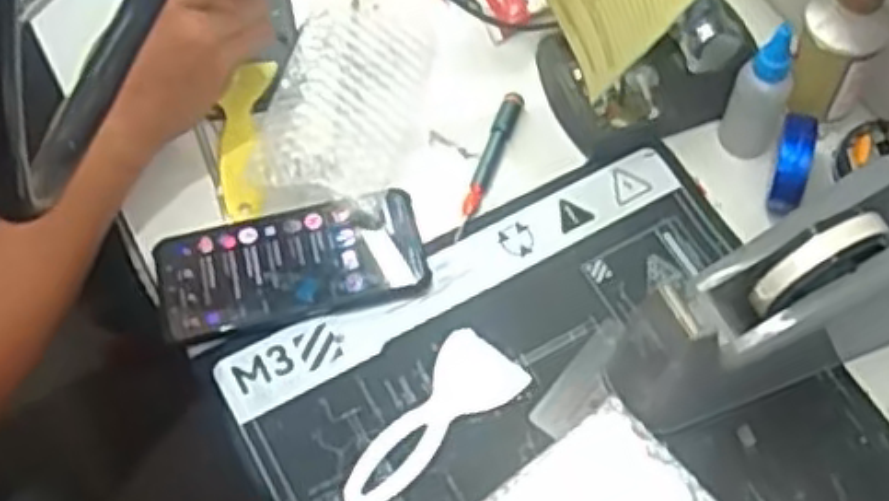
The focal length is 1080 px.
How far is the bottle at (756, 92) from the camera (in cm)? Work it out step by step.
Opposite edges: (780, 23), (740, 160)
Physical size parallel to the image plane ≈ 9.1 cm
Size in pixels = sqrt((780 - 740)^2 + (160 - 23)^2) = 143 px
Depth = focal length * physical size / size in pixels = 1080 * 9.1 / 143 = 68.7 cm
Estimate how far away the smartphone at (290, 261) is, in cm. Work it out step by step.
Opposite edges: (157, 298), (422, 241)
Physical size parallel to the image plane ≈ 17.1 cm
Size in pixels = sqrt((422 - 157)^2 + (298 - 241)^2) = 271 px
Depth = focal length * physical size / size in pixels = 1080 * 17.1 / 271 = 68.1 cm
